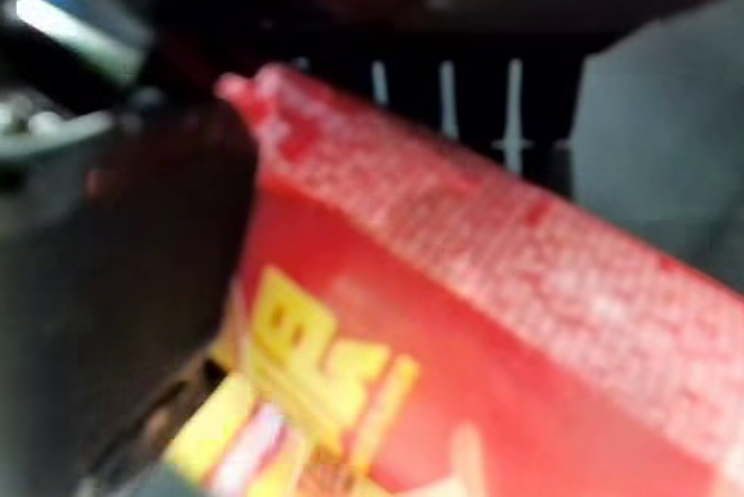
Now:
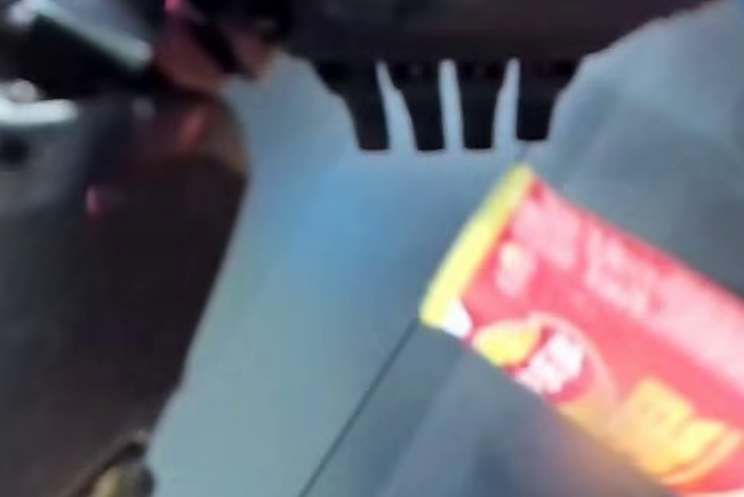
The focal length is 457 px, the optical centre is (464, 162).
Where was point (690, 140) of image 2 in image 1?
hidden
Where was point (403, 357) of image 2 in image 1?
hidden
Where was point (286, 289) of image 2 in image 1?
hidden
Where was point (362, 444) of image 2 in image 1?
hidden
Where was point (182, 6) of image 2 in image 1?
on the gripper
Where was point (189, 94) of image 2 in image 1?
on the gripper
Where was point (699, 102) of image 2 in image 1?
out of view
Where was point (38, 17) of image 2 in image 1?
on the gripper
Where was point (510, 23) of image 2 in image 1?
on the gripper
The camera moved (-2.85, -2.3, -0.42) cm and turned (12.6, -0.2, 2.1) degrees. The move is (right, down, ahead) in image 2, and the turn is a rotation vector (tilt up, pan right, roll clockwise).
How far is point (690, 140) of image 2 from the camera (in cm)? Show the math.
Same point in image 1: hidden, so can't triangulate
Depth by eye ≈ 32.3 cm
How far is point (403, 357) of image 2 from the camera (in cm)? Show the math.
Same point in image 1: hidden, so can't triangulate
Depth by eye ≈ 32.2 cm
